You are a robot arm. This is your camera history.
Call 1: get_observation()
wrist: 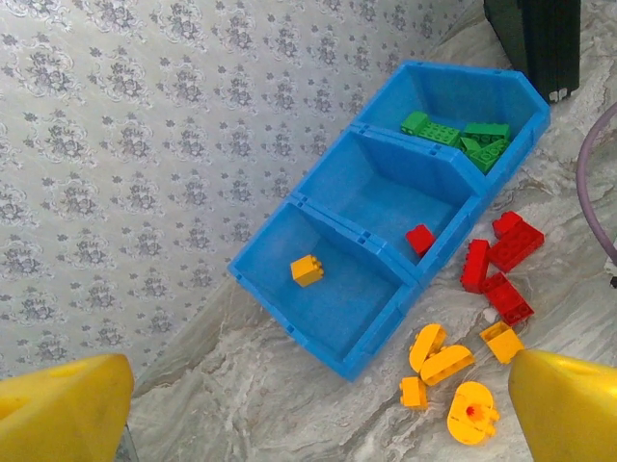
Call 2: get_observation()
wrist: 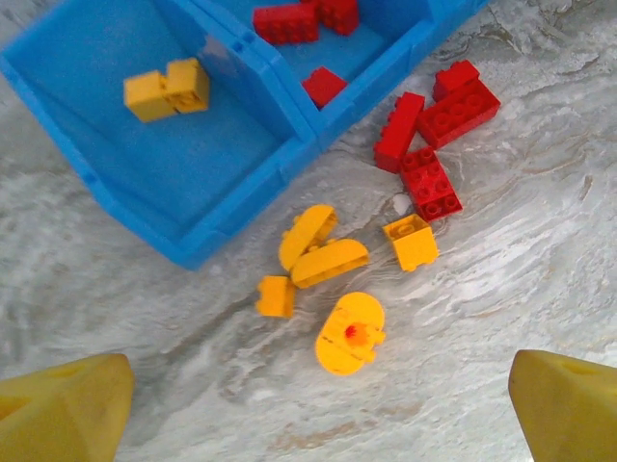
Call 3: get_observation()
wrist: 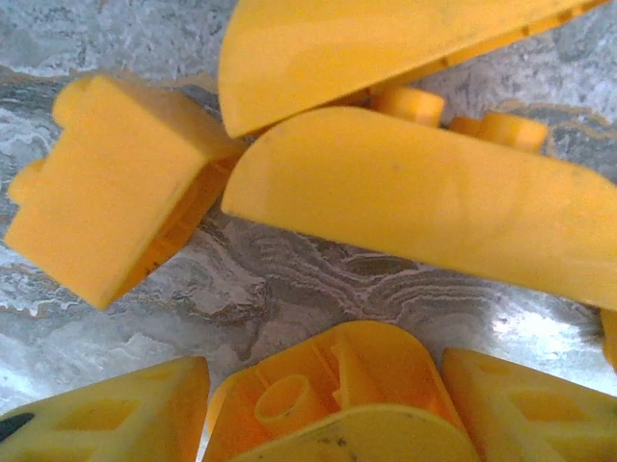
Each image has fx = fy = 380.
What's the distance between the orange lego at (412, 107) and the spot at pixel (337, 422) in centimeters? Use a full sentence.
The orange lego at (412, 107) and the spot at pixel (337, 422) are 5 centimeters apart.

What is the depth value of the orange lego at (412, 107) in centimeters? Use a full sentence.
The orange lego at (412, 107) lies at roughly 5 centimeters from the camera.

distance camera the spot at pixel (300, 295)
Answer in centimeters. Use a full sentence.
From where the picture was taken, the spot at pixel (300, 295) is about 9 centimeters away.

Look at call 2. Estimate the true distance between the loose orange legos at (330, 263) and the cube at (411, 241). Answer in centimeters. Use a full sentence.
The estimated distance from the cube at (411, 241) to the loose orange legos at (330, 263) is 7 centimeters.

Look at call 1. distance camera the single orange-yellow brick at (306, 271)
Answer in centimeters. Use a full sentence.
The single orange-yellow brick at (306, 271) sits 60 centimeters from the camera.

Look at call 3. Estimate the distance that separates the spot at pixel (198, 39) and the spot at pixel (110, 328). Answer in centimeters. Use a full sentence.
In the real scene, the spot at pixel (198, 39) and the spot at pixel (110, 328) are separated by 7 centimeters, point to point.

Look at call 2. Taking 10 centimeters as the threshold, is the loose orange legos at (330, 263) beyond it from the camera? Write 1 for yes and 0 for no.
1

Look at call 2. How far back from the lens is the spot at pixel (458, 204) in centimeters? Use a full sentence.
The picture puts the spot at pixel (458, 204) at a depth of 31 centimeters.

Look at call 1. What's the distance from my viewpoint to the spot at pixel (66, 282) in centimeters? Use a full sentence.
The spot at pixel (66, 282) has a depth from the camera of 59 centimeters.

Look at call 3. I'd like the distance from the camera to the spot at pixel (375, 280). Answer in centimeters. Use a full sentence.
The depth at the spot at pixel (375, 280) is 9 centimeters.

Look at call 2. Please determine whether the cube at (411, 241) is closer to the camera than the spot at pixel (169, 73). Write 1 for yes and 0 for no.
1

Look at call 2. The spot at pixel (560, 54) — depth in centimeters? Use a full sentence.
The z-distance from the camera to the spot at pixel (560, 54) is 35 centimeters.

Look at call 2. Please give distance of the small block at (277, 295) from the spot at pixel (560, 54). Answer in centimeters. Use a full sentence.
As the crow flies, the small block at (277, 295) to the spot at pixel (560, 54) is 34 centimeters.

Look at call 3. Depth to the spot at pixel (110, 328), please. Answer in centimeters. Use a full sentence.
The depth at the spot at pixel (110, 328) is 10 centimeters.

